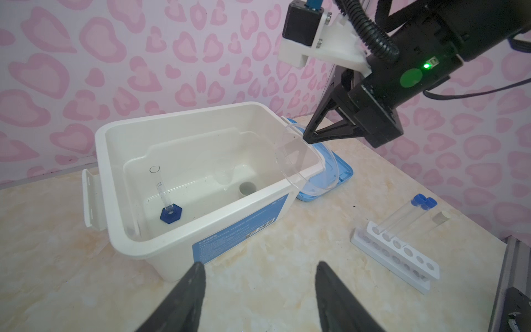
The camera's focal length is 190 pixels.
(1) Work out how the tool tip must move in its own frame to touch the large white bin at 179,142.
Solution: You'd move 157 millimeters to the left, 43 millimeters down and 303 millimeters forward.
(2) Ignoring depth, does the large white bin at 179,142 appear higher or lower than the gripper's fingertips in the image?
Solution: In the image, the large white bin at 179,142 appears higher than the gripper's fingertips.
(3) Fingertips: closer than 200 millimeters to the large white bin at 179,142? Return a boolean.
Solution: False
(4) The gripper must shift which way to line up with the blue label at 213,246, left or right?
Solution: The answer is left.
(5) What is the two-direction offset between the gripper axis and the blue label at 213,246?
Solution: Aligning the claw with the blue label at 213,246 in the gripper's own frame takes 69 millimeters to the left and 149 millimeters down.
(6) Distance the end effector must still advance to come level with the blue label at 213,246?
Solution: 148 millimeters in the pointing direction.
